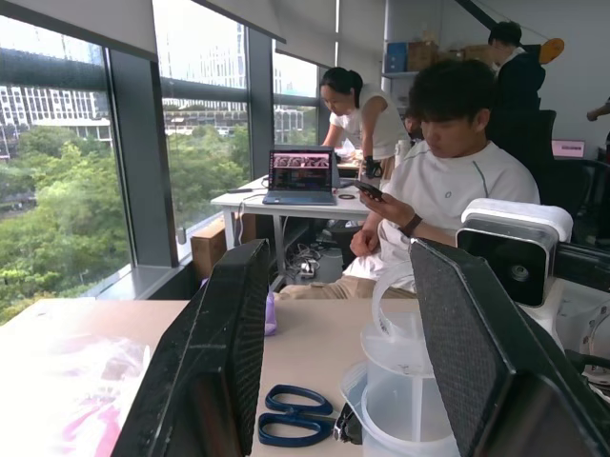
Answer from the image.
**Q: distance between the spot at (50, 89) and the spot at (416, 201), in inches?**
42.2 inches

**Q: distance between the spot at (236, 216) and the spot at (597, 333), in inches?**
54.2 inches

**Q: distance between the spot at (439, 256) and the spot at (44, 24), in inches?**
43.1 inches

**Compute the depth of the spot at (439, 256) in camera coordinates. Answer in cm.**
8.4 centimeters

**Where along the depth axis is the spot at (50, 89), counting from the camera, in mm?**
1050 millimeters

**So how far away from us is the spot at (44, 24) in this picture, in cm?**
84.2 centimeters

